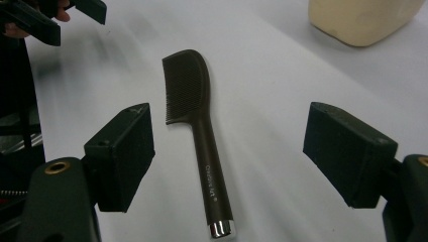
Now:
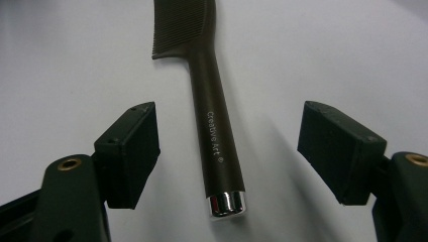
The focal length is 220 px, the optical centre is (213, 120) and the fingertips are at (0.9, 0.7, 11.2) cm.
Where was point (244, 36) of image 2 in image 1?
[232, 102]
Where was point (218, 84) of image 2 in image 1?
[213, 143]
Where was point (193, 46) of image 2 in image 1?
[194, 114]
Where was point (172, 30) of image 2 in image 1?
[179, 101]
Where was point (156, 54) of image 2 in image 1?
[169, 121]
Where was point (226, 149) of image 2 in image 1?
[219, 191]
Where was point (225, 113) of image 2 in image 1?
[219, 166]
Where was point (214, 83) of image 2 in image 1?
[210, 143]
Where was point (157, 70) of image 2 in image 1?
[170, 131]
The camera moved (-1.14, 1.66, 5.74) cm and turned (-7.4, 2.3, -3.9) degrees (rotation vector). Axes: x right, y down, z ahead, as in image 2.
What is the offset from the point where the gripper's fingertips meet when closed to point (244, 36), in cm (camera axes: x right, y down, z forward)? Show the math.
In image 1: (232, 102)
Lens distortion: small
With the camera's turn undone = (232, 102) rotated by (7.4, -2.3, 3.9) degrees = (226, 74)
Parallax in y = 74 - 36 = 38 px
Pixels from centre = 74 - 120 = -46 px
Depth = (focal length * move down - pixels from centre * move ahead) / parallax = (220 * 1.66 - (-46) * 5.74) / 38 = (365.2 - (-264.04)) / 38 = 629.24 / 38 = 16.6 cm
Right of the camera = (x - centre x) * depth / focal length = (244 - 213) * 16.6 / 220 = 2.3 cm
Down from the camera = (y - centre y) * depth / focal length = (36 - 120) * 16.6 / 220 = -6.3 cm
From the fingertips = (right, down, depth) - fingertips = (2.3, -6.3, 16.6) - (0.9, 0.7, 11.2) = (1.4, -7.0, 5.4) cm
Would the fingertips close on that exact spot? no
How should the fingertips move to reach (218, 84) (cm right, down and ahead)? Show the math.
In image 1: (213, 143)
Lens distortion: small
With the camera's turn undone = (213, 143) rotated by (7.4, -2.3, 3.9) degrees = (204, 114)
Parallax in y = 114 - 84 = 30 px
Pixels from centre = 114 - 120 = -6 px
Depth = (focal length * move down - pixels from centre * move ahead) / parallax = (220 * 1.66 - (-6) * 5.74) / 30 = (365.2 - (-34.44)) / 30 = 399.64 / 30 = 13.3 cm
Right of the camera = (x - centre x) * depth / focal length = (218 - 213) * 13.3 / 220 = 0.3 cm
Down from the camera = (y - centre y) * depth / focal length = (84 - 120) * 13.3 / 220 = -2.2 cm
From the fingertips = (right, down, depth) - fingertips = (0.3, -2.2, 13.3) - (0.9, 0.7, 11.2) = (-0.6, -2.9, 2.1) cm
Would the fingertips close on that exact spot? no
